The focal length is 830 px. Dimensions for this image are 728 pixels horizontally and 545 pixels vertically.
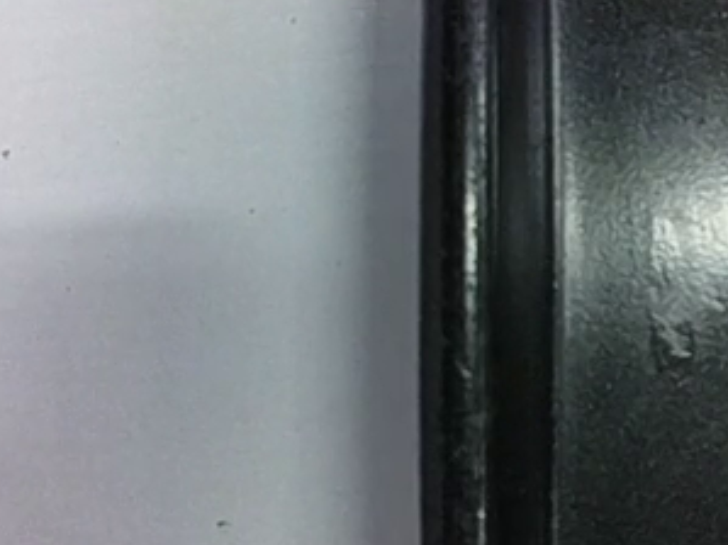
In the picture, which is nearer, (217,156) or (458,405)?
(458,405)

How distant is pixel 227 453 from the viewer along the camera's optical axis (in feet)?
0.327

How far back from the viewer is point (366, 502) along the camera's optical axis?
3.84 inches

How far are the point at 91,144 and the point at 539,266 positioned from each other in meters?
0.059

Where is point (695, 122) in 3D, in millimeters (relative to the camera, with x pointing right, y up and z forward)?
(40, 18, 94)

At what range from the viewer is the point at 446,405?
78mm

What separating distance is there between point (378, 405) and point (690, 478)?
0.039 m

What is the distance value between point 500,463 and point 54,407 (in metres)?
0.058

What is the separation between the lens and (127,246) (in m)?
0.102

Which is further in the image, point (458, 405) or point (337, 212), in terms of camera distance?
point (337, 212)

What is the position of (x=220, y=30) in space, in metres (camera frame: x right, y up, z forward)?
(-0.019, 0.031, 0.102)

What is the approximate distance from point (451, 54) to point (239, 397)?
0.157ft

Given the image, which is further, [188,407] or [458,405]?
[188,407]

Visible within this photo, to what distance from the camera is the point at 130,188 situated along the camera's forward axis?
10.2 cm

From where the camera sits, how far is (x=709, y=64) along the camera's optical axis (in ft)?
0.308

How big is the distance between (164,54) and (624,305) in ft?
0.215

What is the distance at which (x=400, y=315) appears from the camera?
0.098m

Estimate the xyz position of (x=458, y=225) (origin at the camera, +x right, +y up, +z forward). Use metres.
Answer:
(0.009, 0.005, 0.079)

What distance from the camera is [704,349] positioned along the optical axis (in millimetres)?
93

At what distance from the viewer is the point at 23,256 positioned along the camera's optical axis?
0.104 meters
